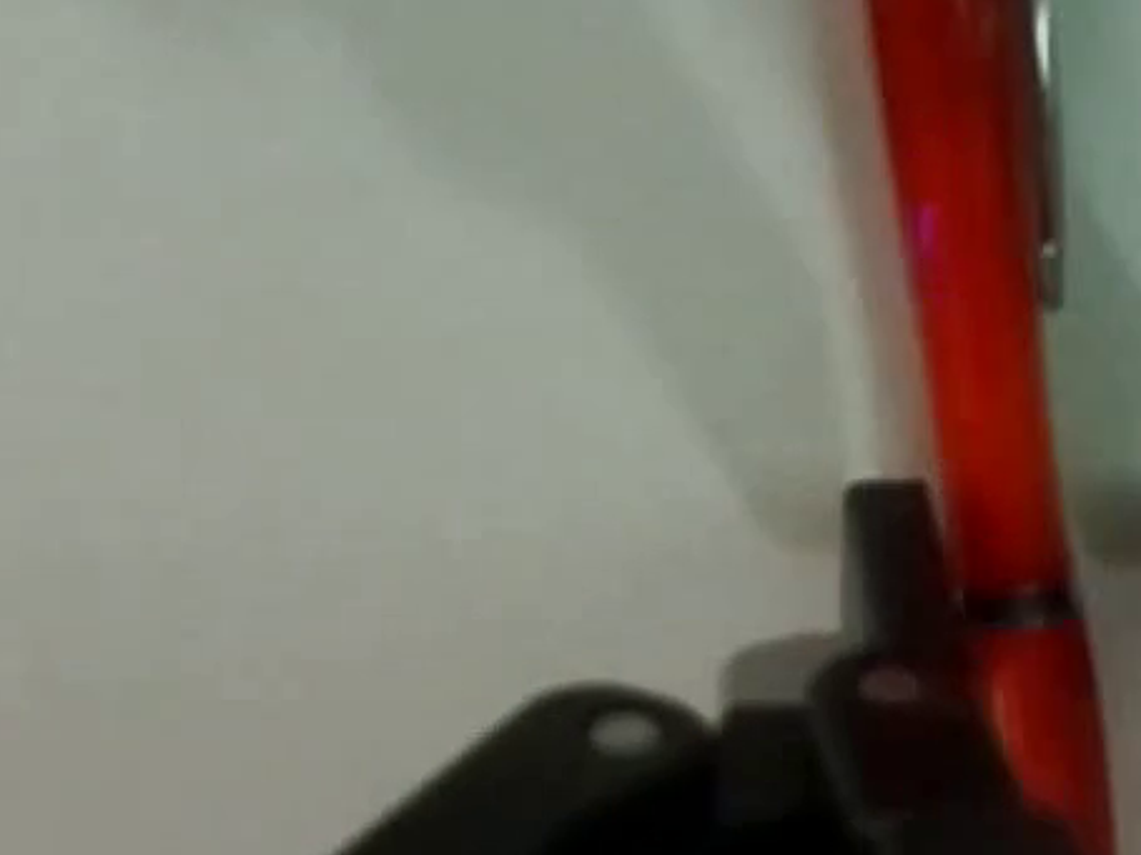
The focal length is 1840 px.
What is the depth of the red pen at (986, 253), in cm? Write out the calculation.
Actual span ≈ 1.3 cm
Opposite edges: (907, 263), (1059, 245)
Span in pixels = √((1059 − 907)² + (263 − 245)²) = 153 px
Depth = focal length × actual span / span in pixels = 1840 × 1.3 / 153 = 15.6 cm
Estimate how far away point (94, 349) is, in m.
0.172
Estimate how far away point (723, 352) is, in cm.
17.3
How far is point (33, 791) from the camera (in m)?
0.178
